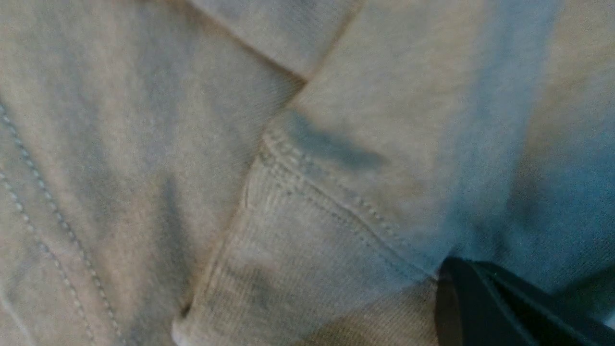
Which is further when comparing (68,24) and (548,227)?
(548,227)

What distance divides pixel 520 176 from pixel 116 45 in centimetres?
10.2

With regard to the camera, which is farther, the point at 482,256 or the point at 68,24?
the point at 482,256

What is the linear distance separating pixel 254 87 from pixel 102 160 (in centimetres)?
3.8

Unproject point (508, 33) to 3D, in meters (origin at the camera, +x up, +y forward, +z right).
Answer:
(0.036, 0.108, 0.049)

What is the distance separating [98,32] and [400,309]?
0.316ft

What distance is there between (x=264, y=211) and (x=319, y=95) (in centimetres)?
3.1

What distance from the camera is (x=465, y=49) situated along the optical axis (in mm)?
105

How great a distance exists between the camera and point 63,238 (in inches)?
3.88

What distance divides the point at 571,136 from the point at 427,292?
54 mm

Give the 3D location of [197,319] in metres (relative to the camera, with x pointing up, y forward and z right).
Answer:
(-0.034, 0.106, -0.027)

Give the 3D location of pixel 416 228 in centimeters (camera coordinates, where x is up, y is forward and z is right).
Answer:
(-1.2, 10.7, 2.6)

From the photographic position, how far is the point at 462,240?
112 mm

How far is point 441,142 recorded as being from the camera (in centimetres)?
10.6

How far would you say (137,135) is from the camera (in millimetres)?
98

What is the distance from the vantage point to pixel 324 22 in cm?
10.1

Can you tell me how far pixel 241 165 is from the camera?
0.104 m

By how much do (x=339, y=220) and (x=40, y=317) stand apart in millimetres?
73

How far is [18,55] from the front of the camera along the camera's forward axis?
9.0cm

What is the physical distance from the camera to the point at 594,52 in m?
0.111
